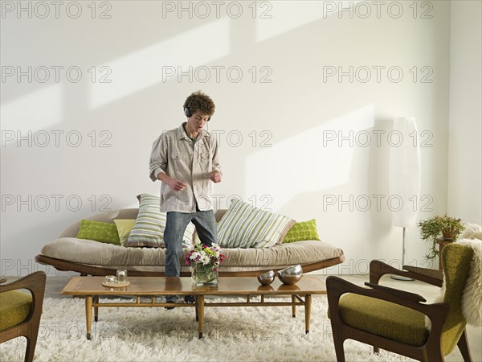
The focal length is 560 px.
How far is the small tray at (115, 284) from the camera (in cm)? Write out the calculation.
Opposite edges: (102, 284), (129, 284)
Physical span ≈ 17.5 cm
Apparent span = 129 − 102 = 27 px
Depth = focal length × physical span / apparent span = 560 × 17.5 / 27 = 363.0 cm
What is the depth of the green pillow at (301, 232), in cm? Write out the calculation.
Opposite edges: (282, 242), (320, 239)
Physical span ≈ 36.1 cm
Apparent span = √((320 − 282)² + (242 − 239)²) = 38 px
Depth = focal length × physical span / apparent span = 560 × 36.1 / 38 = 532.0 cm
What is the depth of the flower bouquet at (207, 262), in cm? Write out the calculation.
Opposite edges: (202, 243), (202, 286)
Physical span ≈ 27.7 cm
Apparent span = 286 − 243 = 43 px
Depth = focal length × physical span / apparent span = 560 × 27.7 / 43 = 360.7 cm
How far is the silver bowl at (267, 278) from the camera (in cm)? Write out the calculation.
Opposite edges: (256, 277), (275, 277)
Physical span ≈ 12.0 cm
Apparent span = 275 − 256 = 19 px
Depth = focal length × physical span / apparent span = 560 × 12.0 / 19 = 353.7 cm
